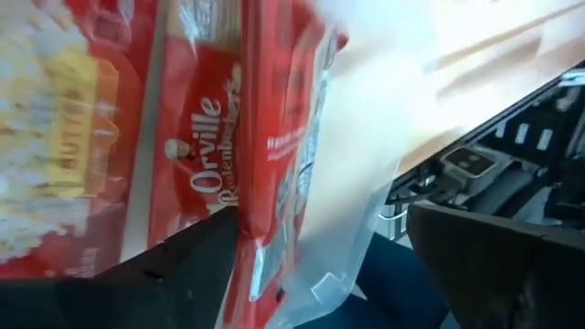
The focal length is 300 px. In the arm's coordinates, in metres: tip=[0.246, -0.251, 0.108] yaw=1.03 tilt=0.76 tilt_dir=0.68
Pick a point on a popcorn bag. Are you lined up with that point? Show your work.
Popcorn bag: pixel (76, 44)
Going straight down, the gripper lands at: (205, 136)
Gap right in the picture ≈ -0.043 m
Gap up in the picture ≈ 0.055 m
Picture right, in the arm's axes = (cos(yaw), sin(yaw)) = (cos(1.03), sin(1.03)) = (0.515, 0.857)
Picture up, in the arm's axes = (-sin(yaw), cos(yaw)) = (-0.857, 0.515)
Move = gap right * picture right + gap up * picture up = -0.043 * (0.515, 0.857) + 0.055 * (-0.857, 0.515) = (-0.069, -0.009) m
Goal = tip + move = (0.246, -0.251) + (-0.069, -0.009) = (0.177, -0.260) m
Distance to move = sqrt((-0.069)^2 + (-0.009)^2) = 0.070 m
Lined up (within 0.02 m)? 0.070 >= 0.02, so no
